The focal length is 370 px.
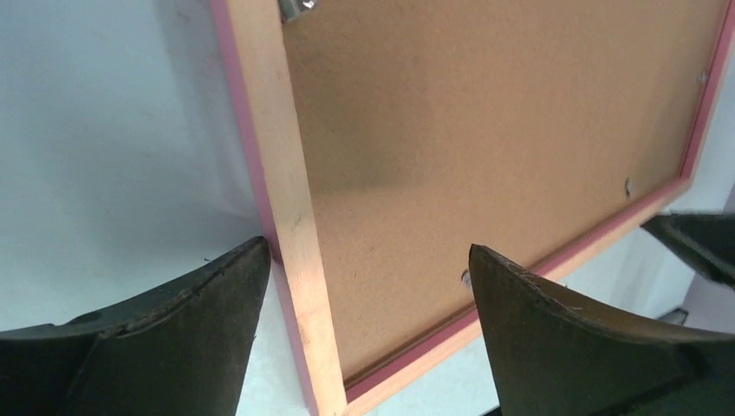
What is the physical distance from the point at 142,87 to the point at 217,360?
0.277 feet

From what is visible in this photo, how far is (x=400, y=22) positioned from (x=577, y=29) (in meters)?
0.138

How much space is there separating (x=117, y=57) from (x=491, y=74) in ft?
0.538

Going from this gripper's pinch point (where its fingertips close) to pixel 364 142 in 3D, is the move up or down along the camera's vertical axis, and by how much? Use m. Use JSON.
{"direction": "up", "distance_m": 0.047}

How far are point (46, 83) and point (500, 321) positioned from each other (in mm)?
146

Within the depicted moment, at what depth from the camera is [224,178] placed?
5.33 inches

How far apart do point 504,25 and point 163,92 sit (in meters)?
0.162

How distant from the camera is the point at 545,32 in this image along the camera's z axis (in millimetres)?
208

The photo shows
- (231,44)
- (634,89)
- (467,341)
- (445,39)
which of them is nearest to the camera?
(231,44)

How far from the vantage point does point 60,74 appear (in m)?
0.101

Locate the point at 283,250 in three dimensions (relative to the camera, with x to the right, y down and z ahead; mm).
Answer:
(-32, 15, 141)

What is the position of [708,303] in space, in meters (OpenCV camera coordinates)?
(0.585, 0.162, 0.637)

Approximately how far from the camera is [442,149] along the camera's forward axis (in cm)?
19.0

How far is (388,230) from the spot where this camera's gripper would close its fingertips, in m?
0.038

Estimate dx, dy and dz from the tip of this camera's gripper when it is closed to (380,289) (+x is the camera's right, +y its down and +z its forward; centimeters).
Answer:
(0.8, 2.4, 4.5)

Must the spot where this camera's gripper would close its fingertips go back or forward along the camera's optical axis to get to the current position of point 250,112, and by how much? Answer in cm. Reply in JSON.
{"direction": "back", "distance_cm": 2.9}

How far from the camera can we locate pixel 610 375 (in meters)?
0.062

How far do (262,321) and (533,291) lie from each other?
11.7 centimetres

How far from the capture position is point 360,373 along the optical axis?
204mm

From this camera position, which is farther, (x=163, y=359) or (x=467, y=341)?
(x=467, y=341)

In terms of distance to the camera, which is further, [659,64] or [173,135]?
[659,64]

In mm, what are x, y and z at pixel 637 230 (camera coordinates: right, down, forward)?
(286, 21, 394)

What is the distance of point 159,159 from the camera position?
12.2cm

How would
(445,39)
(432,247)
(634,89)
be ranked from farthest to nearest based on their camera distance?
(634,89), (432,247), (445,39)

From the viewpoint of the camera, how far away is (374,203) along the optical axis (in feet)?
0.572

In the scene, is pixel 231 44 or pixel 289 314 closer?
pixel 231 44

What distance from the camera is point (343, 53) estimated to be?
143mm
